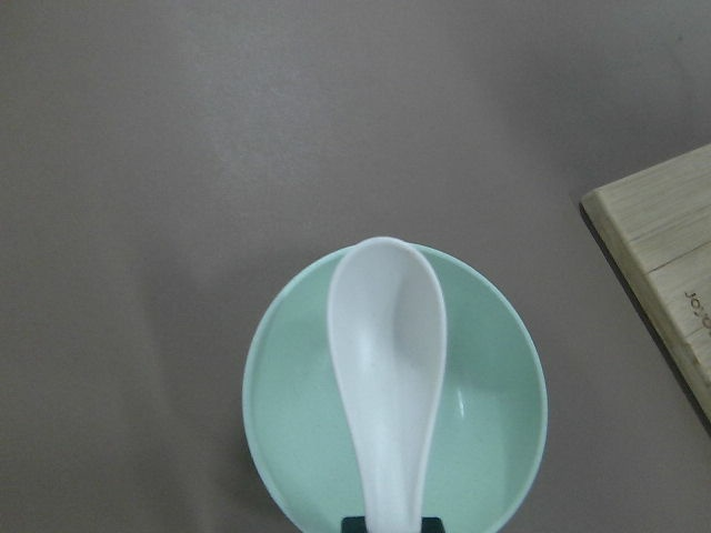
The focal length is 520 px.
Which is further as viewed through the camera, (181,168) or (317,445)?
(181,168)

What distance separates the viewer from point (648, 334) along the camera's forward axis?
33.0 cm

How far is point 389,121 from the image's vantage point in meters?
0.333

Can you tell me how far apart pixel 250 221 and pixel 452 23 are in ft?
0.729

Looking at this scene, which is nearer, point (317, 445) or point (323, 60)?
point (317, 445)

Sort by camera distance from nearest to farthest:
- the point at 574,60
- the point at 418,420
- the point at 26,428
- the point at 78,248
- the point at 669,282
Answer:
the point at 418,420 → the point at 26,428 → the point at 78,248 → the point at 669,282 → the point at 574,60

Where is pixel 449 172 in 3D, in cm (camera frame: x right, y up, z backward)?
(6.0, 6.2, -33.3)

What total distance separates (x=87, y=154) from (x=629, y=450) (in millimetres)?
343

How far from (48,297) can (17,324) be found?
18 millimetres

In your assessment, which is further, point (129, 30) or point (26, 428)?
point (129, 30)

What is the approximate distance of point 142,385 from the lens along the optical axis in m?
0.242

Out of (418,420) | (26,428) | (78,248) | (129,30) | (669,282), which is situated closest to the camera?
(418,420)

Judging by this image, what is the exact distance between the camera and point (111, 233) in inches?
10.32

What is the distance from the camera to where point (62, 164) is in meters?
0.267

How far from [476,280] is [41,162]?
0.747 ft

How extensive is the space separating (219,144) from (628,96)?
0.319 meters

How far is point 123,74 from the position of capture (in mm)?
293

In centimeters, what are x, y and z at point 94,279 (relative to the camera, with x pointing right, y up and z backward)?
(-12.8, -0.5, -25.3)

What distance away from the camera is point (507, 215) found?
333 millimetres

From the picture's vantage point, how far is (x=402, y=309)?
0.540 ft

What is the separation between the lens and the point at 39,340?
23.7 cm

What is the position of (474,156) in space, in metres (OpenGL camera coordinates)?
(0.079, 0.075, -0.343)

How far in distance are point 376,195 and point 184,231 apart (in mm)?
112
